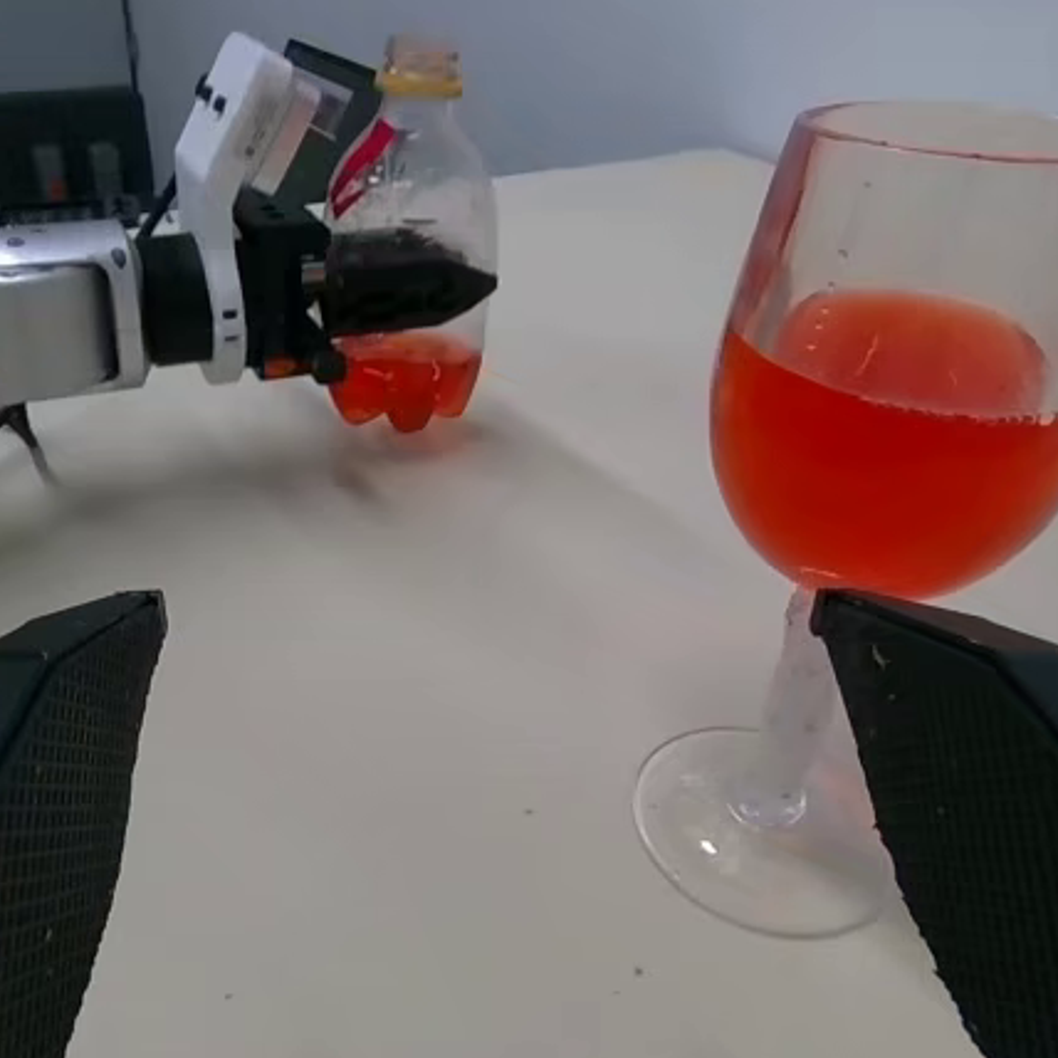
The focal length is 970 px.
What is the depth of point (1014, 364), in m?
0.155
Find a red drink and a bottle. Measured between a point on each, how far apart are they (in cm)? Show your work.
Red drink: at (416, 376), depth ≈ 40.2 cm
Bottle: at (411, 181), depth ≈ 36.3 cm
Offset across the image ≈ 6.8 cm
Depth offset = 40.2 - 36.3 = 3.9 cm
Total distance = √(offset across the image² + depth offset²) = √(6.8² + 3.9²) = 7.8 cm
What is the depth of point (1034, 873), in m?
0.070
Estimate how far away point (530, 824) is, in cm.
25.8
